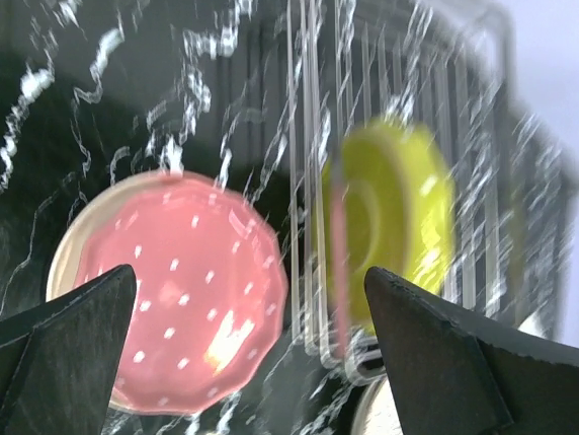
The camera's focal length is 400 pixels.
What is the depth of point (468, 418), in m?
0.079
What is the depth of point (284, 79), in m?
0.441
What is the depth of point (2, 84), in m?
0.297
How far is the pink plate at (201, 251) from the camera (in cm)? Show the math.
Physical span ≈ 19.4 cm
Edge pixels: (153, 188), (219, 400)
Span in the image = √((219 − 153)² + (400 − 188)²) = 222 px
Depth = focal length × physical span / span in the image = 400 × 19.4 / 222 = 35.0 cm
